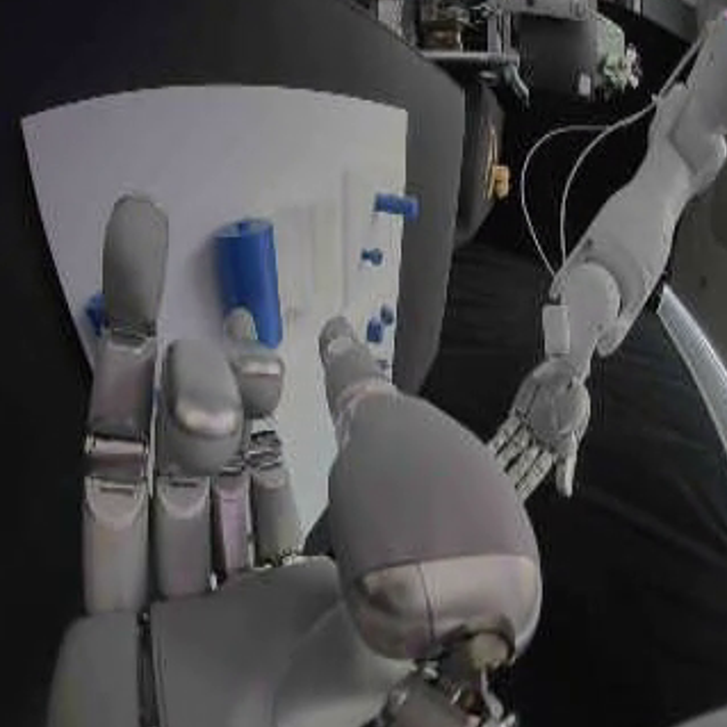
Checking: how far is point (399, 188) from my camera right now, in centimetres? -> About 36.6 centimetres.
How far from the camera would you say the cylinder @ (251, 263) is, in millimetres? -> The camera is 144 millimetres from the cylinder @ (251, 263).
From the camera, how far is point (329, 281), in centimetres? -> Roughly 26.9 centimetres from the viewpoint.
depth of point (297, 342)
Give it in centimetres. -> 24.9 centimetres or so.
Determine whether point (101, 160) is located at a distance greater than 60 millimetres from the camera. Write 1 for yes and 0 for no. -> 1
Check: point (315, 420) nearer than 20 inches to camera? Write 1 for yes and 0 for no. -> 1
